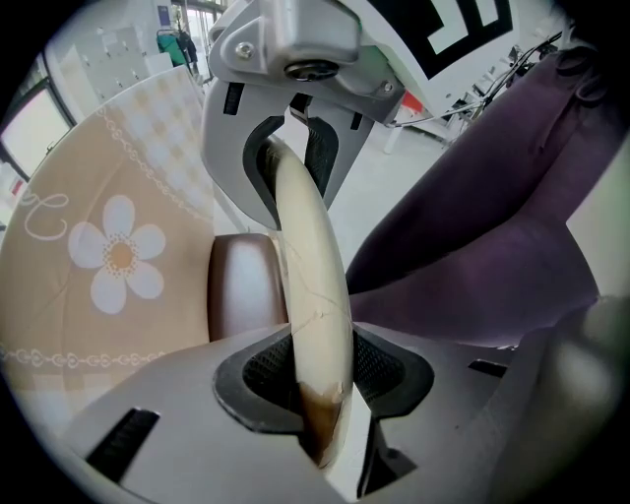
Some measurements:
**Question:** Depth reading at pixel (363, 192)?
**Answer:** 102.8 centimetres

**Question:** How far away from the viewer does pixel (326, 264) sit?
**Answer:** 7.9 centimetres

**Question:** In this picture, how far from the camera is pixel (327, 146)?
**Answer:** 9.1 centimetres

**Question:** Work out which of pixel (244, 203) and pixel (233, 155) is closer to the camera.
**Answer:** pixel (233, 155)

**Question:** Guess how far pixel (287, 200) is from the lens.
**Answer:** 9.6 centimetres

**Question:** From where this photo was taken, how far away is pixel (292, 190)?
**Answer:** 9.6 centimetres

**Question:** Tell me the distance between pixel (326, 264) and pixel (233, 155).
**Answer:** 7.8 centimetres

